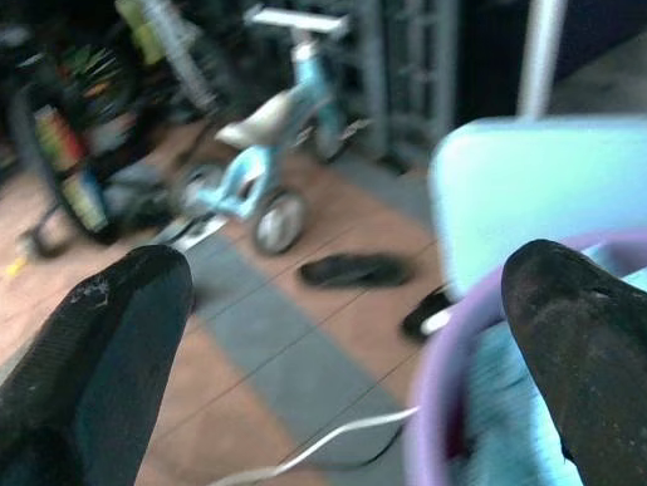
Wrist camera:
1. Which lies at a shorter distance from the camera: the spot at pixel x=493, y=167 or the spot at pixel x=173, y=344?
the spot at pixel x=173, y=344
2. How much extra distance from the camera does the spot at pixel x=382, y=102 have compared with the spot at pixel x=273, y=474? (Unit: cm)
39.3 cm
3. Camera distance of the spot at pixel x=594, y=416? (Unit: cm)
7.3 cm
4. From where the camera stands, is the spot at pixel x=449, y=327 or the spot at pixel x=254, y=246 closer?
the spot at pixel x=449, y=327
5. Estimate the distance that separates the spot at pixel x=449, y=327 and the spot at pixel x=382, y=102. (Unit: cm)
101.6 cm
